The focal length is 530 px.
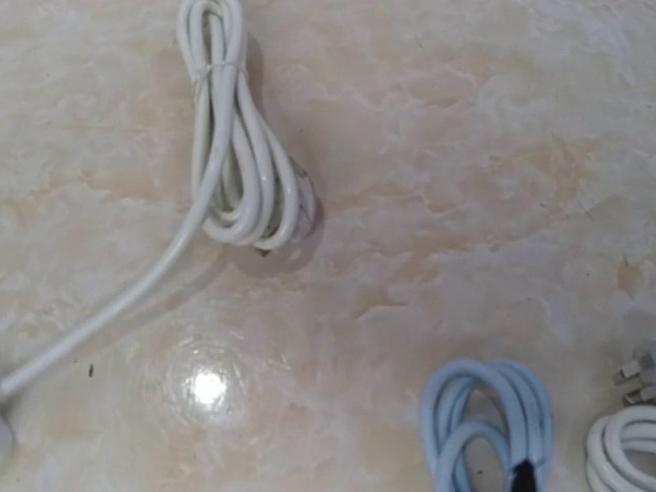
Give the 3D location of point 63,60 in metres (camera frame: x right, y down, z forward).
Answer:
(-0.174, -0.123, 0.316)

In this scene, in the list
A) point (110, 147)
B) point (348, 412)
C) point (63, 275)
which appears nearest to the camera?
point (348, 412)

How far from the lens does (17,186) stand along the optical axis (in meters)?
0.28

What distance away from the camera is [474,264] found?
266 mm

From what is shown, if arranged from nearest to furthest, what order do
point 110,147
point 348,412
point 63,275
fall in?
1. point 348,412
2. point 63,275
3. point 110,147

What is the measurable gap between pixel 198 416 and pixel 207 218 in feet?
0.30

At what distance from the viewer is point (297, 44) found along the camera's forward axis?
32.0cm

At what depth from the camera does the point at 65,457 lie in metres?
0.23

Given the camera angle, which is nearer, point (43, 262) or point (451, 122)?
point (43, 262)

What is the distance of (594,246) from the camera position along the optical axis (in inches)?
10.65

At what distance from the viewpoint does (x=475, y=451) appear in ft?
0.76

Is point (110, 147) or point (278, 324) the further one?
point (110, 147)

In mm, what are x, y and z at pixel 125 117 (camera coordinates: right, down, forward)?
(-120, -76, 298)

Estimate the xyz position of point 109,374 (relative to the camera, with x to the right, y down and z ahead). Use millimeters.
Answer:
(-106, 62, 242)

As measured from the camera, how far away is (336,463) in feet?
0.75

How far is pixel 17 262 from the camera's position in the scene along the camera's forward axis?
263 millimetres

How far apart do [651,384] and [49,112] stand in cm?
36.7

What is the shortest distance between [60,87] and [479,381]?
29.9cm

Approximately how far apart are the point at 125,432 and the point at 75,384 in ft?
0.12

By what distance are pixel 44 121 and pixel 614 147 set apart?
34.9cm

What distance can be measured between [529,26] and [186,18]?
224mm

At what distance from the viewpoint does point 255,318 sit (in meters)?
0.25
